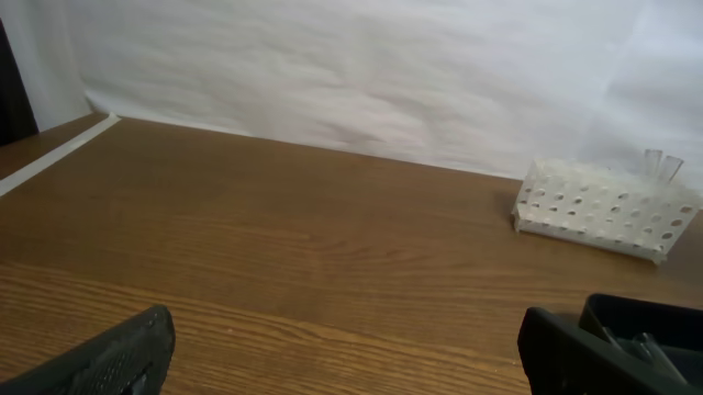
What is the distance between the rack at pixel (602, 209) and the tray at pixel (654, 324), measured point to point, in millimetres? 152 millimetres.
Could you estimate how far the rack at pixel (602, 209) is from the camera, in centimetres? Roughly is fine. 43 centimetres.
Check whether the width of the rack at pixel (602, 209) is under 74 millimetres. No.
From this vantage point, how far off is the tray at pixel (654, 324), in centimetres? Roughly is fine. 32 centimetres.
